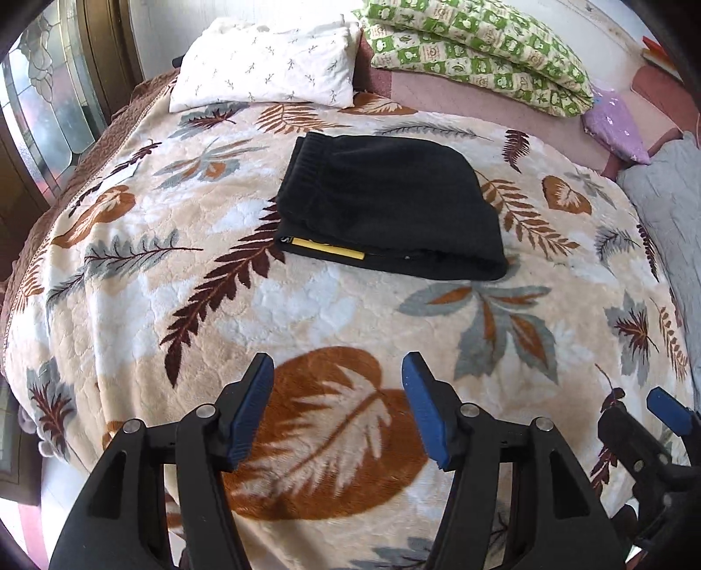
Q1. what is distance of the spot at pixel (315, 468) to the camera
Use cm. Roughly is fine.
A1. ~13 centimeters

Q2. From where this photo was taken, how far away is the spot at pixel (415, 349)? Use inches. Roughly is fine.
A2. ~7 inches

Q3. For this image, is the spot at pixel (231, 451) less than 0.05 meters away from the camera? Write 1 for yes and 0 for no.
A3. 0

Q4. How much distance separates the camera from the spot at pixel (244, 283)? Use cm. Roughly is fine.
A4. ~20 centimeters

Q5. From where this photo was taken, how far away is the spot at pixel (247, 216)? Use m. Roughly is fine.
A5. ~0.25 meters

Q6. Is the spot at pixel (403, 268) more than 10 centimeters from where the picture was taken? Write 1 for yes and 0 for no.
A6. 1

